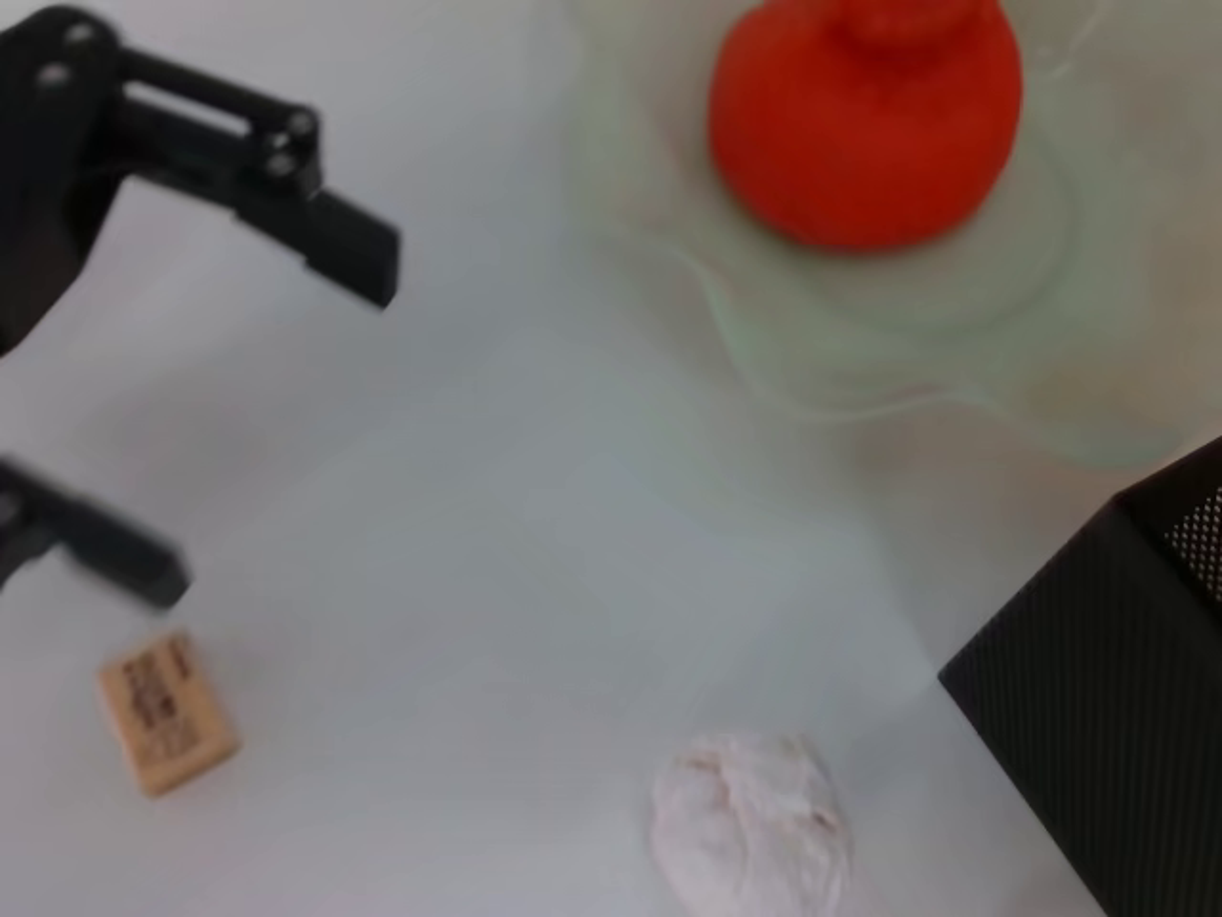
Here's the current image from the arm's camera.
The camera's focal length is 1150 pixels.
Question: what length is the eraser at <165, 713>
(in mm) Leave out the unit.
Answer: 33

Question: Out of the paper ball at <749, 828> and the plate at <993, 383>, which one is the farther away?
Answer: plate

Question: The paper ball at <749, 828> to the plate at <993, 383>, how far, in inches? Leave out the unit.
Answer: 5.5

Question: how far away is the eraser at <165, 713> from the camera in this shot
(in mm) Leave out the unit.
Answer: 270

